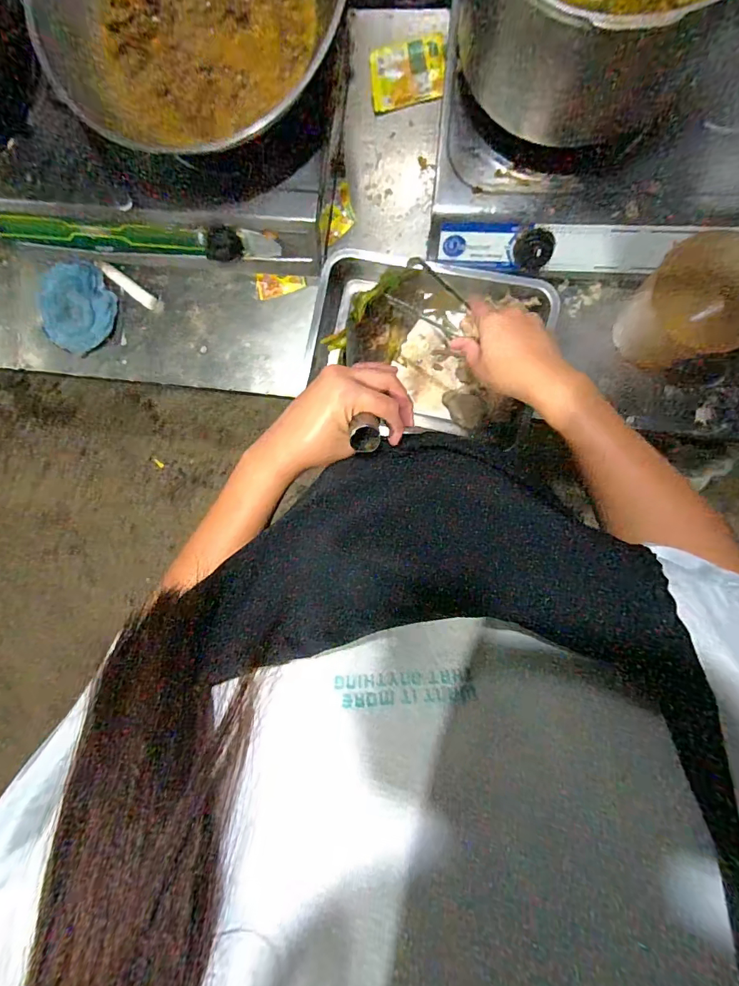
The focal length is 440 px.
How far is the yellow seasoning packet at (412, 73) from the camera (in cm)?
67.3
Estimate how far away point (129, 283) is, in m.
0.74
